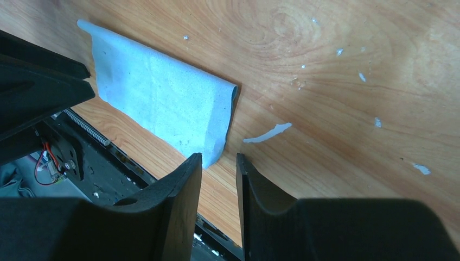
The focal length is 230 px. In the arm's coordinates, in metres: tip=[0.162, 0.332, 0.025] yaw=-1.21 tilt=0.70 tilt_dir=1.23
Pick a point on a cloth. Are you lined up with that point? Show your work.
Cloth: pixel (174, 98)
Going straight down, the gripper lands at: (227, 153)
Gap right in the image ≈ -0.039 m
Gap up in the image ≈ 0.032 m
Image right, in the arm's axes = (cos(yaw), sin(yaw)) = (cos(-1.21), sin(-1.21)) = (0.353, -0.936)
Image up, in the arm's axes = (-sin(yaw), cos(yaw)) = (0.936, 0.353)
Move = gap right * image right + gap up * image up = -0.039 * (0.353, -0.936) + 0.032 * (0.936, 0.353) = (0.016, 0.048) m
New position = tip + move = (0.162, 0.332) + (0.016, 0.048) = (0.178, 0.380) m
Distance to move = sqrt(0.016^2 + 0.048^2) = 0.051 m
Lined up (within 0.02 m)? 0.051 >= 0.02, so no
